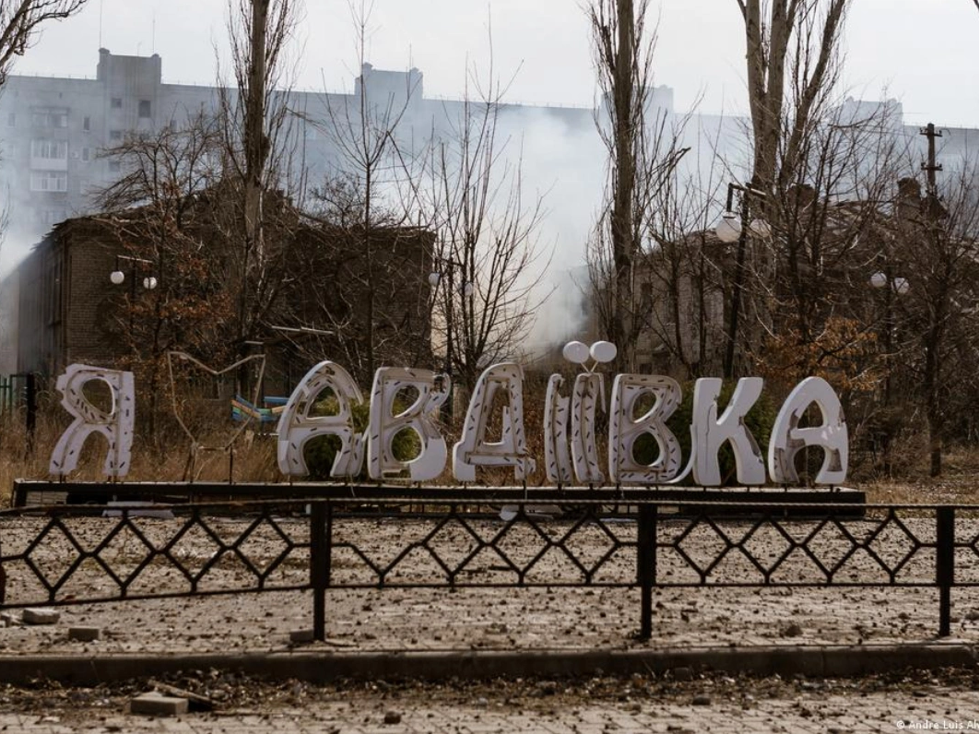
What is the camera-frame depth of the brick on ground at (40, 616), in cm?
799.6
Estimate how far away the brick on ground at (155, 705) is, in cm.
614.1
